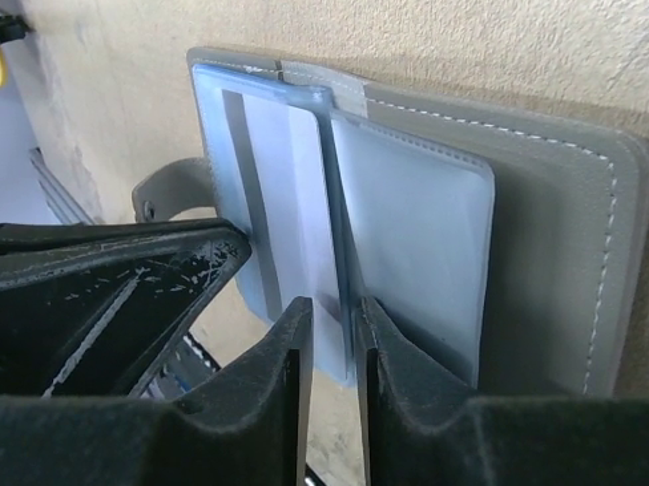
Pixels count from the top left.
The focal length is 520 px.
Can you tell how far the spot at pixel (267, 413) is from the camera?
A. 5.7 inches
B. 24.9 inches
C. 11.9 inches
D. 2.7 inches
D
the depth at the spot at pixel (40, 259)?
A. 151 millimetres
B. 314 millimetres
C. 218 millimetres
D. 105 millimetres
A
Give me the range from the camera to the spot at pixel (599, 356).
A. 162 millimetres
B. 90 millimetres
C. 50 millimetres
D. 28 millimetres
B
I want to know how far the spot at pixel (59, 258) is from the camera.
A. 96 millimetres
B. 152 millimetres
B
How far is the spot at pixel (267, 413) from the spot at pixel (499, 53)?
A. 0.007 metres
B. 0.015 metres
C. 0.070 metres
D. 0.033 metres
C
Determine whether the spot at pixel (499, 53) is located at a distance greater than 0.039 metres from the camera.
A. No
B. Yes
B
